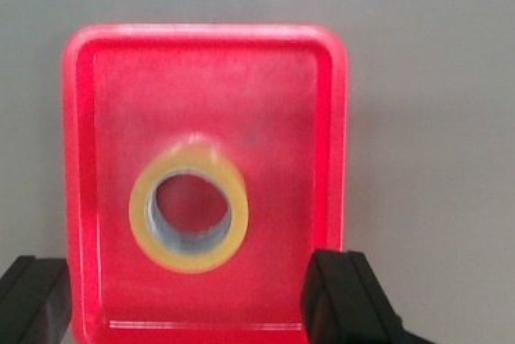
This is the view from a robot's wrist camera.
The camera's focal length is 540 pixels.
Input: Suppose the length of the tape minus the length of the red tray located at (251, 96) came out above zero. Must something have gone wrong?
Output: Yes.
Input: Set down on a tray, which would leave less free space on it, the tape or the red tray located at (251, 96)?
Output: The red tray.
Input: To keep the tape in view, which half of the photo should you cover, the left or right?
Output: Right.
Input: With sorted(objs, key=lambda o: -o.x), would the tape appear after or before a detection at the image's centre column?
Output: After.
